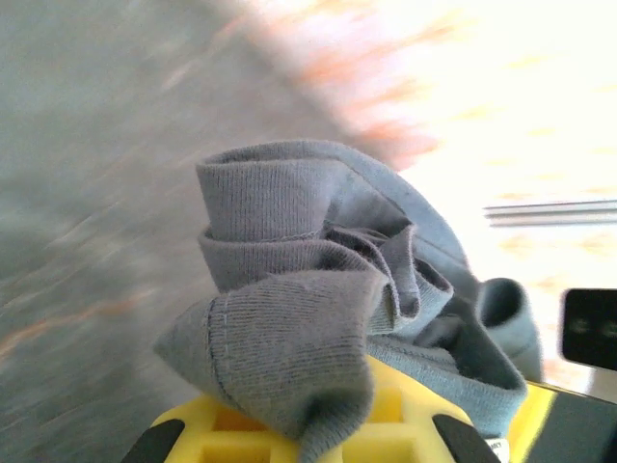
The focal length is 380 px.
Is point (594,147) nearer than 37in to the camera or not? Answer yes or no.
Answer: Yes
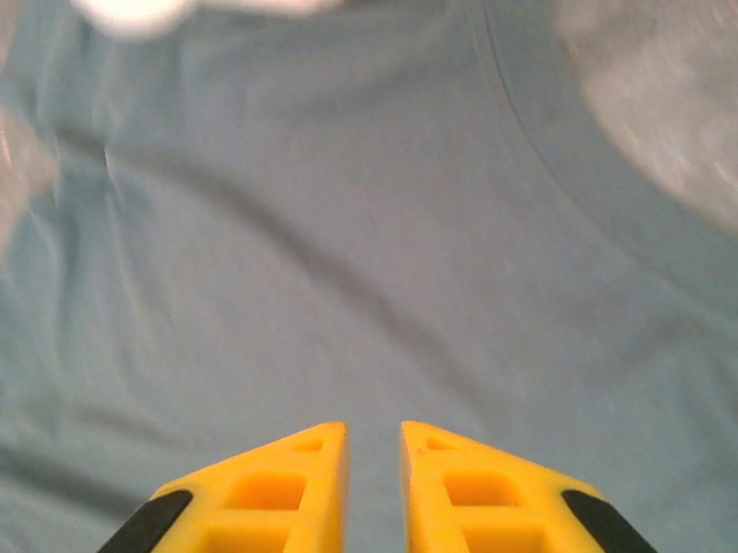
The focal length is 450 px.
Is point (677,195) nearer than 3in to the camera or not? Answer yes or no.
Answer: No
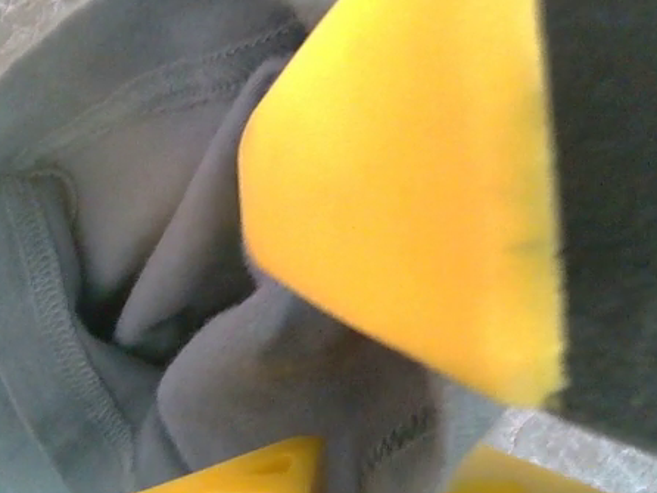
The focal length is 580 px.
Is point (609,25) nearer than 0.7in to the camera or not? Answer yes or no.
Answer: No
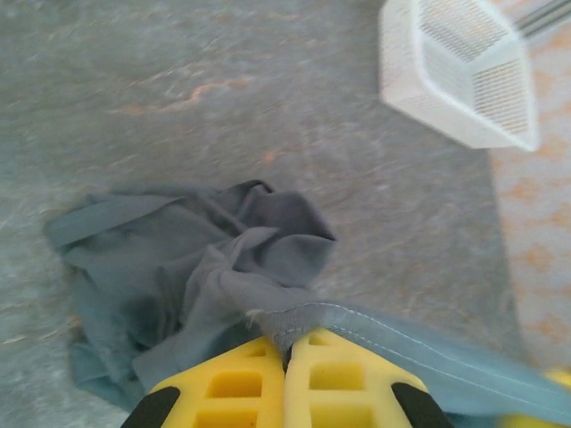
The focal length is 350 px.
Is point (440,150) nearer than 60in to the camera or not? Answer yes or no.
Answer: Yes
